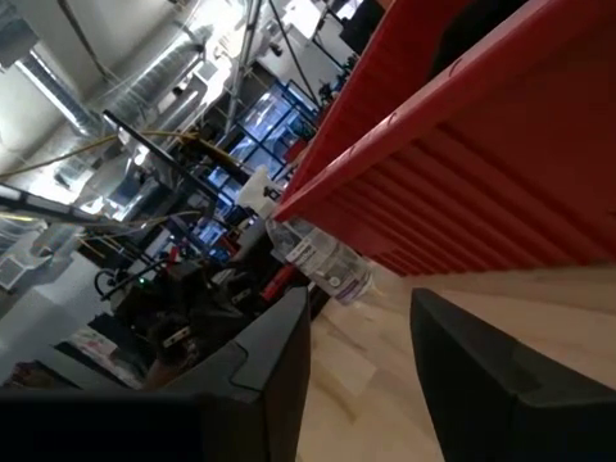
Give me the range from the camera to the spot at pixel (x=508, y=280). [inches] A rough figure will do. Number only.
15

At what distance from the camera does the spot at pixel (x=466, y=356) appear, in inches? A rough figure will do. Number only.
3

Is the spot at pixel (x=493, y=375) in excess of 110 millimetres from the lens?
no

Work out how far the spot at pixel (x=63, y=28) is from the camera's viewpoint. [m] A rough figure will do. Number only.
3.13

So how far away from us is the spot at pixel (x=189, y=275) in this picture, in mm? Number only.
647

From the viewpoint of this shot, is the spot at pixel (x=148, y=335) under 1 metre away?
yes

